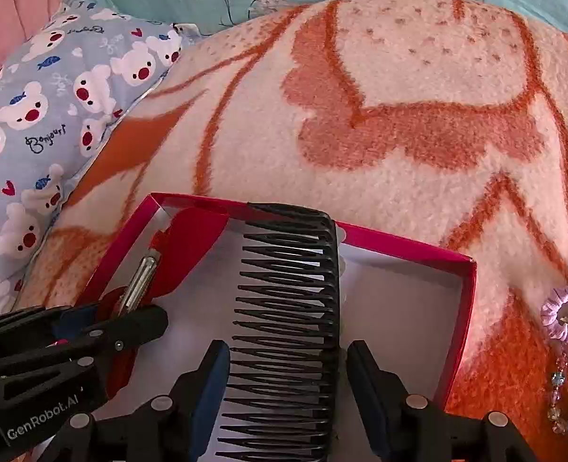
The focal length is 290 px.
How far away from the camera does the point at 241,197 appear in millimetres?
206

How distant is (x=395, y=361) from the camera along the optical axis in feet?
0.364

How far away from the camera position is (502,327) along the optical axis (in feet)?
0.355

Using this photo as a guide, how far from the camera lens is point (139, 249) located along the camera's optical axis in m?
0.194

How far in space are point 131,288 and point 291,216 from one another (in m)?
0.094

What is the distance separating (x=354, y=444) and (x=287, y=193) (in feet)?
0.496

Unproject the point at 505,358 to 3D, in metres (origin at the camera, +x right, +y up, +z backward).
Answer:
(0.106, -0.056, -0.099)

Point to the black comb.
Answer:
[283, 354]

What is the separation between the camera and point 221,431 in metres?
0.113

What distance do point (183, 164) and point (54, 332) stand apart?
18.1cm

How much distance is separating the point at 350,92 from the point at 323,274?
0.168 meters

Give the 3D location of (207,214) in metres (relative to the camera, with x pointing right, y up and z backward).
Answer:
(-0.039, 0.009, -0.146)

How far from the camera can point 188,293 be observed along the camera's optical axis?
0.165 meters

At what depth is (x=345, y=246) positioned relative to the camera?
0.143m

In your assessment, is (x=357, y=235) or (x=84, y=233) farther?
(x=84, y=233)

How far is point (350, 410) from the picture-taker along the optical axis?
0.346ft

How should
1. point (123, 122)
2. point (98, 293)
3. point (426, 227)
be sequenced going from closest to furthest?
point (426, 227)
point (98, 293)
point (123, 122)

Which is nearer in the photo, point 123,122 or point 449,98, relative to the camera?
point 449,98
